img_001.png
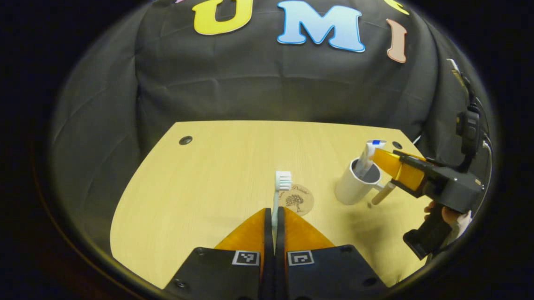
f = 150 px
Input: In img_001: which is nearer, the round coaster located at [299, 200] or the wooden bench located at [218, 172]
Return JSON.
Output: {"value": "round coaster"}
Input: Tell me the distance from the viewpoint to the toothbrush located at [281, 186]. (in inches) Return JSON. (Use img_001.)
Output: {"value_in": 5.4}
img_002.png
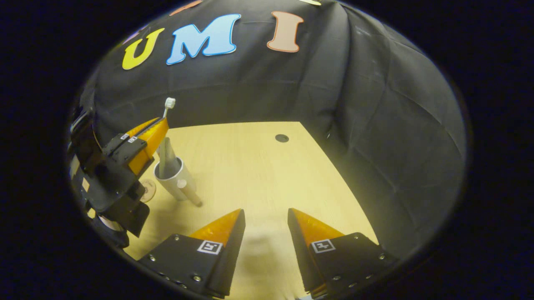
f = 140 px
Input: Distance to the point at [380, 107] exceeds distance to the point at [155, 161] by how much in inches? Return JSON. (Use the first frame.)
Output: {"value_in": 7.0}
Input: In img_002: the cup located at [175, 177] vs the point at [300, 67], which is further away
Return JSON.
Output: {"value": "point at [300, 67]"}
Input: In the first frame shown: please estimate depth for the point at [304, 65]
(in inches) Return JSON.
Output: {"value_in": 22.8}
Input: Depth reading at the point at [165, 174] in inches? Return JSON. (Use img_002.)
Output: {"value_in": 9.4}
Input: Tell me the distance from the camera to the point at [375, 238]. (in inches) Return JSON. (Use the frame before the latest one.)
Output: {"value_in": 9.0}
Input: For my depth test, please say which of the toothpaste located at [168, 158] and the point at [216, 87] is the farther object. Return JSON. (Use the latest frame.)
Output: {"value": "point at [216, 87]"}
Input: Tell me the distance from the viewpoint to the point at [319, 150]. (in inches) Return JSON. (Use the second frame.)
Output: {"value_in": 20.0}
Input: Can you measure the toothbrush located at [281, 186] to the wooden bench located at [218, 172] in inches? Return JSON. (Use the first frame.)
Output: {"value_in": 12.8}
